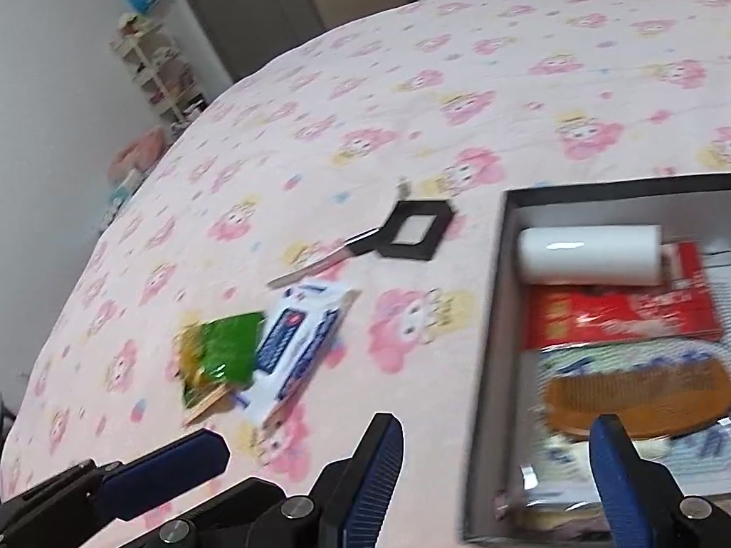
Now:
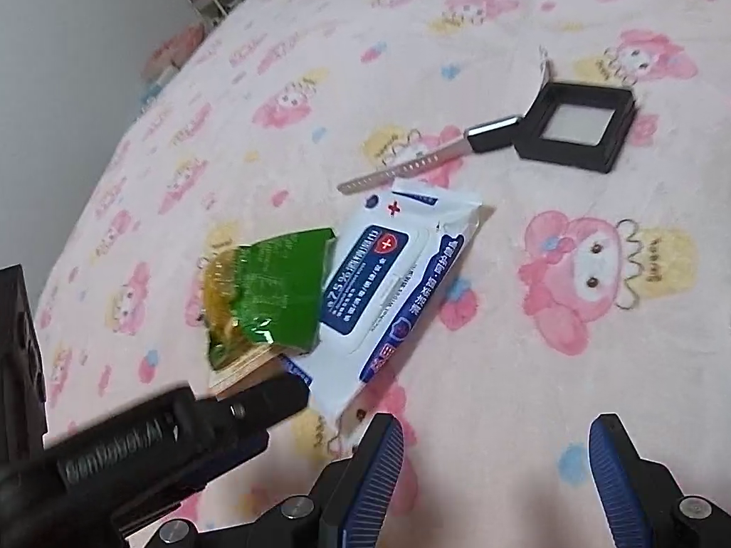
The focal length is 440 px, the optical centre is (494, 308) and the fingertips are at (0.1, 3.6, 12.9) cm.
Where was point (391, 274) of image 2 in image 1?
[296, 336]
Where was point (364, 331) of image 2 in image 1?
[279, 372]
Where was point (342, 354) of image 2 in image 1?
[267, 387]
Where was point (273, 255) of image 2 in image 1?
[226, 328]
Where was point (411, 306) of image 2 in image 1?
[306, 355]
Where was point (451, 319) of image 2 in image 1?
[331, 362]
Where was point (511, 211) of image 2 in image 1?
[370, 292]
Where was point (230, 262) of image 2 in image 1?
[197, 333]
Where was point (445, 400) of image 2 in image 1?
[324, 410]
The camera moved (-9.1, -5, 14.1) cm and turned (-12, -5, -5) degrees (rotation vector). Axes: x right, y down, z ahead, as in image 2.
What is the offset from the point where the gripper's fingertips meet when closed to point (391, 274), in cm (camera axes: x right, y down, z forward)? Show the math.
Same point in image 1: (296, 336)
Lens distortion: too large to triangulate
Depth: about 26.3 cm
Right of the camera: about -6.3 cm
Down from the camera: about -2.1 cm
Offset = (right, down, depth) - fingertips = (-6.3, -2.1, 26.3) - (0.1, 3.6, 12.9) = (-6.4, -5.7, 13.4) cm
Between the fingers? no
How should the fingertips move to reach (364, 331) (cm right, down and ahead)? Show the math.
Same point in image 1: (279, 372)
Lens distortion: too large to triangulate
Depth: about 25.0 cm
Right of the camera: about -7.7 cm
Down from the camera: about 1.3 cm
Offset = (right, down, depth) - fingertips = (-7.7, 1.3, 25.0) - (0.1, 3.6, 12.9) = (-7.8, -2.3, 12.1) cm
Between the fingers? no
